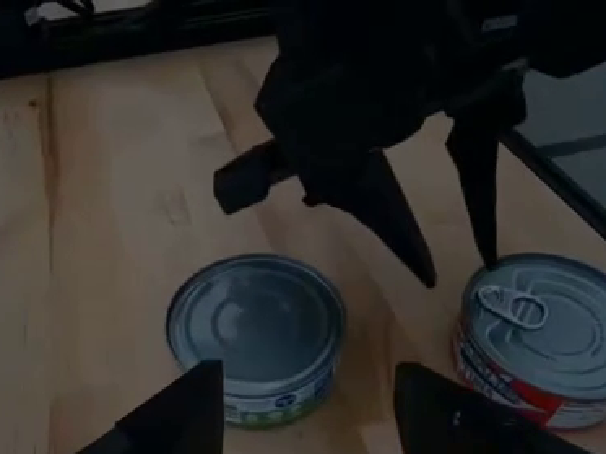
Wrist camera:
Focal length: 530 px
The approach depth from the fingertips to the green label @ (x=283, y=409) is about 10.9 centimeters.
